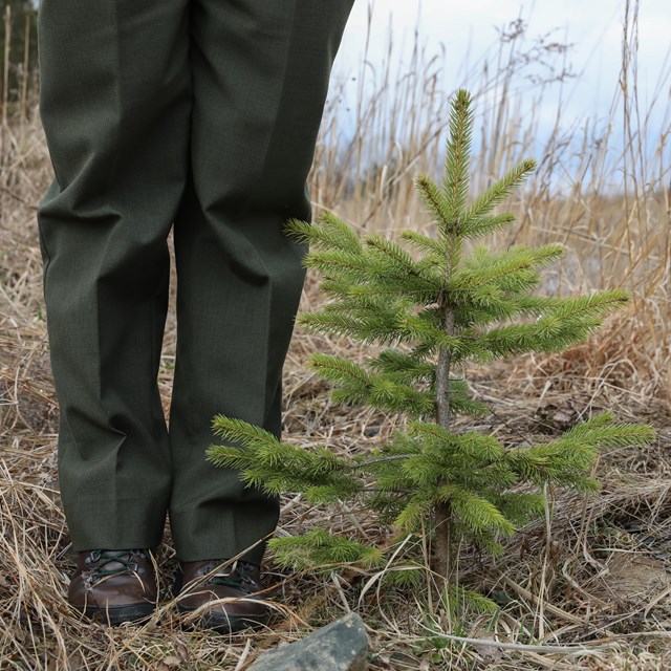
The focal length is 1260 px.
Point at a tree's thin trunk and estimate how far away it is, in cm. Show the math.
Location: (444, 421)
Edge pixels: (444, 577), (446, 304)
Apparent size = sqrt((446 - 444)^2 + (577 - 304)^2) = 273 px
True size: about 33.8 cm
Depth = focal length * true size / apparent size = 1260 * 33.8 / 273 = 156.0 cm
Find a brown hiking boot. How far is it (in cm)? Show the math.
Location: (114, 585)
Edge pixels: (69, 587), (156, 583)
Apparent size = sqrt((156 - 69)^2 + (587 - 583)^2) = 87 px
True size: about 10.8 cm
Depth = focal length * true size / apparent size = 1260 * 10.8 / 87 = 156.4 cm
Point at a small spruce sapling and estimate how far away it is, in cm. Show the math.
Location: (427, 375)
Edge pixels: (372, 564), (469, 99)
Apparent size = sqrt((469 - 372)^2 + (564 - 99)^2) = 475 px
True size: about 57.2 cm
Depth = focal length * true size / apparent size = 1260 * 57.2 / 475 = 151.7 cm
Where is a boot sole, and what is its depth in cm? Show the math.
Location: (118, 613)
Edge pixels: (83, 614), (153, 612)
Apparent size = sqrt((153 - 83)^2 + (614 - 612)^2) = 70 px
True size: about 8.6 cm
Depth = focal length * true size / apparent size = 1260 * 8.6 / 70 = 154.8 cm
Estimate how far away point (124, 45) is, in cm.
148.1
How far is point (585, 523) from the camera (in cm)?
172.2
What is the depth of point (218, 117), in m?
1.54
